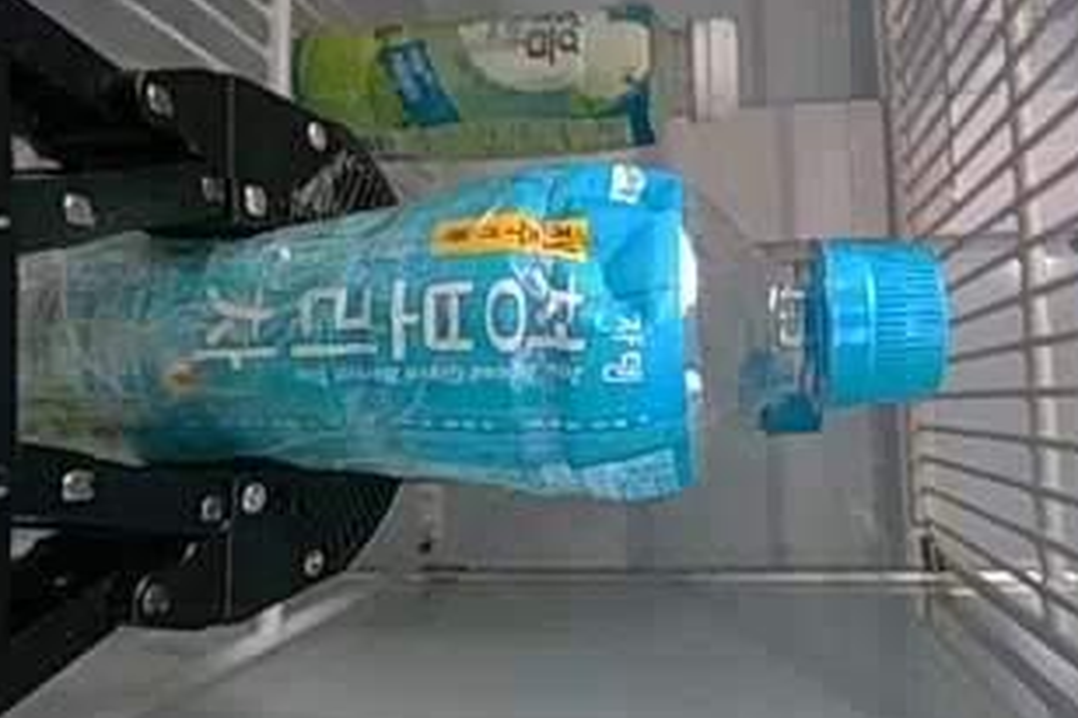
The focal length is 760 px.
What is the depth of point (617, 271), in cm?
12.2
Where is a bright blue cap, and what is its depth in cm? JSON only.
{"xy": [873, 344], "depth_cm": 10.9}
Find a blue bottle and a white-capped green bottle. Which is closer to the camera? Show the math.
Blue bottle: pixel (512, 337), depth: about 11.9 cm
White-capped green bottle: pixel (572, 82), depth: about 29.0 cm
Depths: 11.9 < 29.0
Closer to the camera: blue bottle
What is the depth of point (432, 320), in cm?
12.1
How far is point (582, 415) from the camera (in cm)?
12.1
